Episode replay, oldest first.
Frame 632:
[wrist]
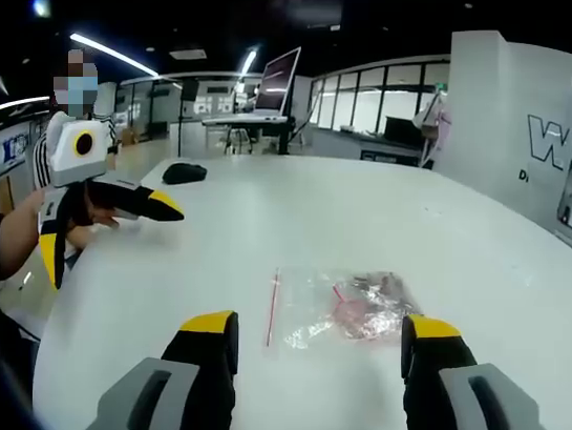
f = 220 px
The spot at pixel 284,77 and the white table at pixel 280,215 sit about 547 mm from each other.
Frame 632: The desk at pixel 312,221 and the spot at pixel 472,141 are 2736 mm apart.
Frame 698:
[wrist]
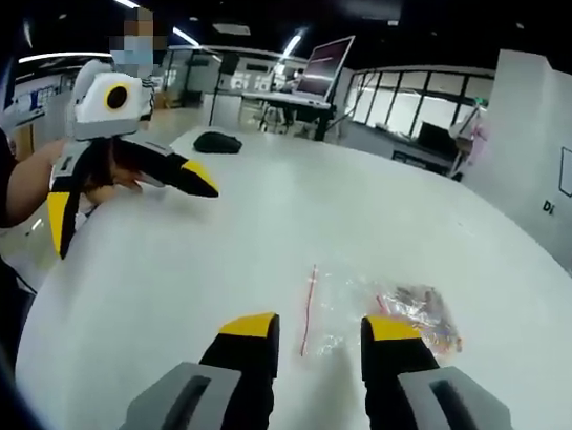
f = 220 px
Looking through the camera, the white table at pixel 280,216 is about 274 mm away.
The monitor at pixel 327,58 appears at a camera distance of 623 mm.
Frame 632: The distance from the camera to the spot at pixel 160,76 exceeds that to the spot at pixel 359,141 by 1680 mm.
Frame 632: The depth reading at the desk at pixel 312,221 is 334 mm.
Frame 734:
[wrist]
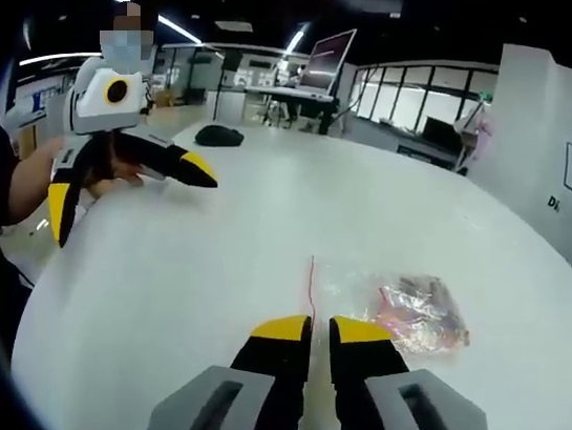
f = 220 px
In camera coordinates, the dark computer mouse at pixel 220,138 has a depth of 431 mm.
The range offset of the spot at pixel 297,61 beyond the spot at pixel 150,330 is 4335 mm.
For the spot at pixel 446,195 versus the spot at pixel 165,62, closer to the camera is the spot at pixel 446,195.
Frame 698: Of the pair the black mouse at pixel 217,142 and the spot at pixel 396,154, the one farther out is the spot at pixel 396,154.
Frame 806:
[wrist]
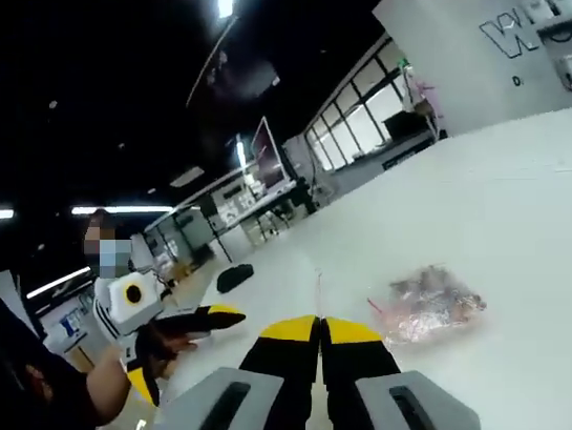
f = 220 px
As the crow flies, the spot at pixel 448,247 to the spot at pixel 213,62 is 946 mm.
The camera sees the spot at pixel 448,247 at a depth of 191 mm.
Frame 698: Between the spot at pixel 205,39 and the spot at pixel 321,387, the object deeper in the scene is the spot at pixel 205,39.
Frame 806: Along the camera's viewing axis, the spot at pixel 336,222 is 565 mm out.
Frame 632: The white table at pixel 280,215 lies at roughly 346 mm from the camera.
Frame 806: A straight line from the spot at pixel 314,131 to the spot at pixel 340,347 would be 5858 mm long.
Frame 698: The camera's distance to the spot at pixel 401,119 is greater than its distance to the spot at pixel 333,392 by 3818 mm.
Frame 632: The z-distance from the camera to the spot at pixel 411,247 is 278 mm.
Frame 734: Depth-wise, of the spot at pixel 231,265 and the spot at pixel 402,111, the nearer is the spot at pixel 231,265.
